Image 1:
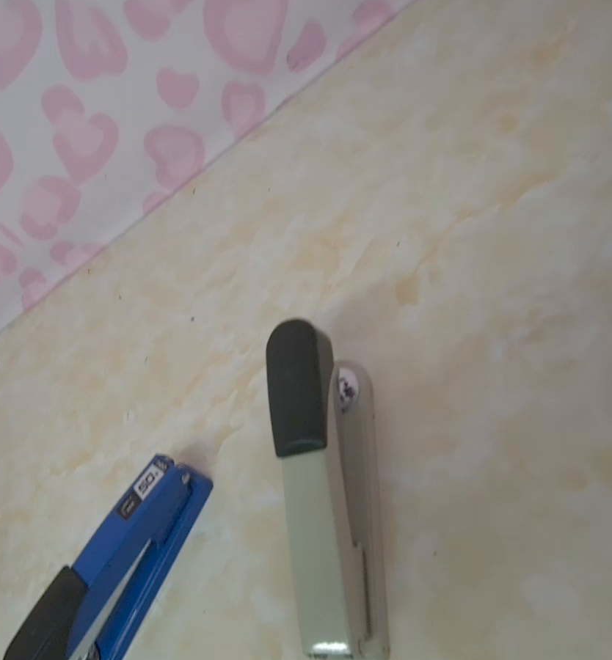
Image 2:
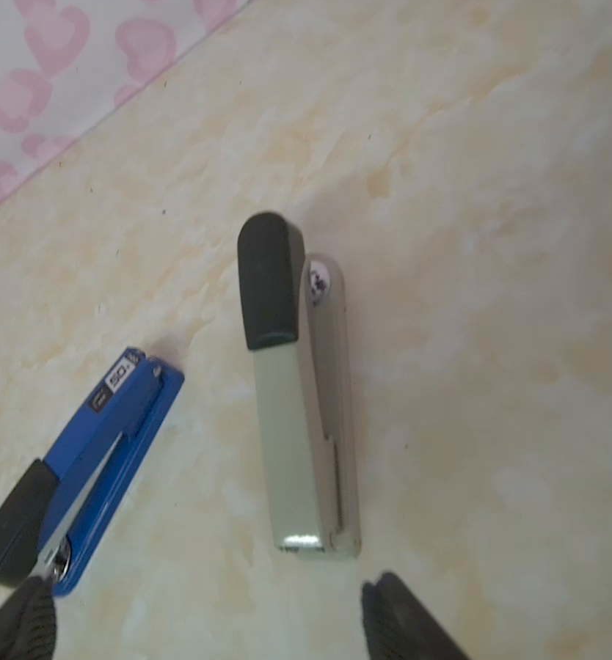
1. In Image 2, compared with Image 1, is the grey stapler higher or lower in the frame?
higher
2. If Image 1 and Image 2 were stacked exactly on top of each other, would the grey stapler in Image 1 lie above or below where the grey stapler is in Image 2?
below
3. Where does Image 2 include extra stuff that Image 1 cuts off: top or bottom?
bottom
